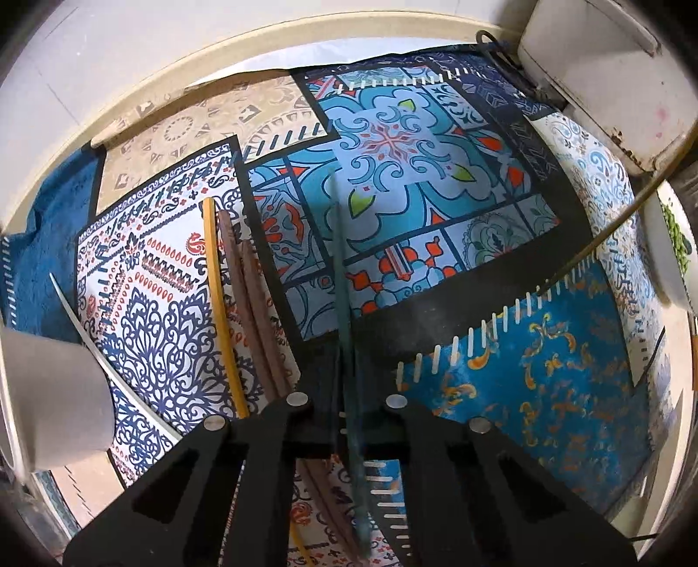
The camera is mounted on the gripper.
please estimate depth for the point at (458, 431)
66 mm

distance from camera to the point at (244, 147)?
162 mm

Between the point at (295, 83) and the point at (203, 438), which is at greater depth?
The point at (295, 83)

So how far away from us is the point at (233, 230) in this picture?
145 mm

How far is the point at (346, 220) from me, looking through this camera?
146 mm

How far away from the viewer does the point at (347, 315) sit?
133 mm

